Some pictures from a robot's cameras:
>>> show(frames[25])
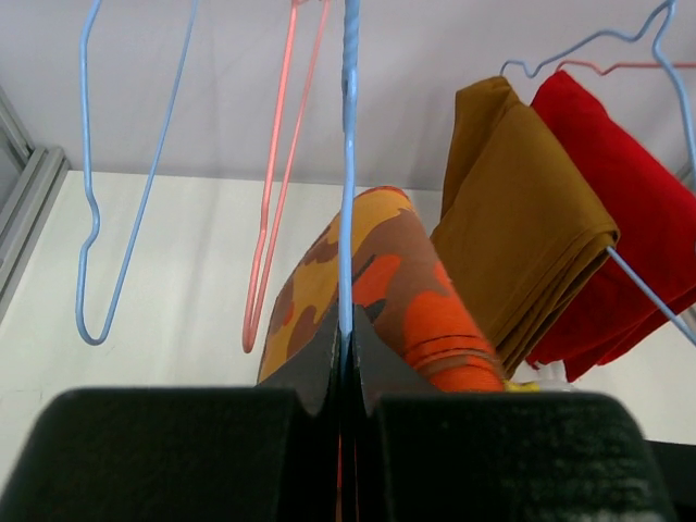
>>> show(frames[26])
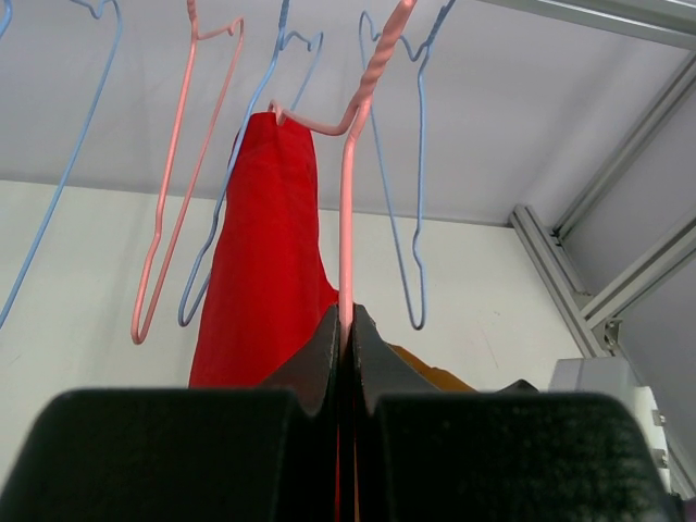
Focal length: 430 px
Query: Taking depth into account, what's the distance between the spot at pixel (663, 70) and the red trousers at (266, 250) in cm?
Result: approximately 80.8 cm
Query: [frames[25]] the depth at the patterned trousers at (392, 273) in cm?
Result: approximately 17.3 cm
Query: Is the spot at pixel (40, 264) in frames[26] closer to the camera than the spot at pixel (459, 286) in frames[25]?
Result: no
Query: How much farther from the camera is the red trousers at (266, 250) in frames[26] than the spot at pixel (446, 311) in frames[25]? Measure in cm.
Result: 11.7 cm
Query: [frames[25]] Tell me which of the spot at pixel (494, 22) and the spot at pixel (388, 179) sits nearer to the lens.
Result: the spot at pixel (494, 22)
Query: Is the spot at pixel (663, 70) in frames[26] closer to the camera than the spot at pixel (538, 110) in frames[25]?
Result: no
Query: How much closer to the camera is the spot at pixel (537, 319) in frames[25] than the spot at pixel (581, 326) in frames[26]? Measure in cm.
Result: 34.3 cm
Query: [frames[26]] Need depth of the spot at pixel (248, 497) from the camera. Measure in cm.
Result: approximately 3.0 cm
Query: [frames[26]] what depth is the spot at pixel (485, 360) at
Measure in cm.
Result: approximately 68.3 cm
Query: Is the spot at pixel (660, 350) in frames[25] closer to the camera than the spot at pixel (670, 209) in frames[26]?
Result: yes
